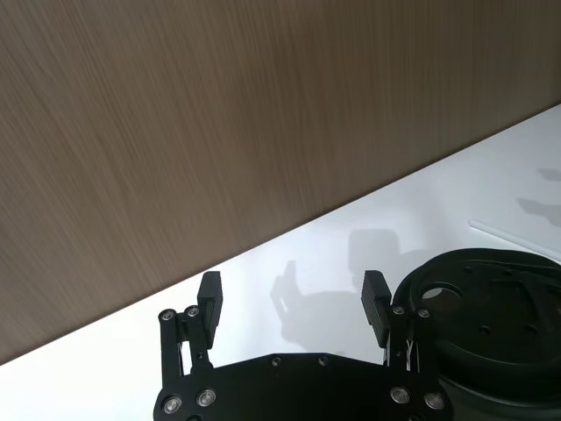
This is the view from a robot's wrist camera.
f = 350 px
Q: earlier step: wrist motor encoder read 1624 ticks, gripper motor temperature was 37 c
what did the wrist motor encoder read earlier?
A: the wrist motor encoder read 1624 ticks.
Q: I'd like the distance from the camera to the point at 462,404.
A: Estimated at 14.8 cm.
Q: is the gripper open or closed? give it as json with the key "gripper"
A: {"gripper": "open"}
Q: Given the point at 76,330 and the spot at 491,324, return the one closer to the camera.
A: The spot at 491,324 is the nearer one.
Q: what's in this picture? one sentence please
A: a black two-fingered gripper is over a white surface next to a brown wood-grain panel, with a round black object at the lower right and a thin white stick behind it.
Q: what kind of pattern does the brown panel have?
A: it has a fine, streaky wood grain pattern.
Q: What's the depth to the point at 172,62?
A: Its depth is about 30.9 cm.
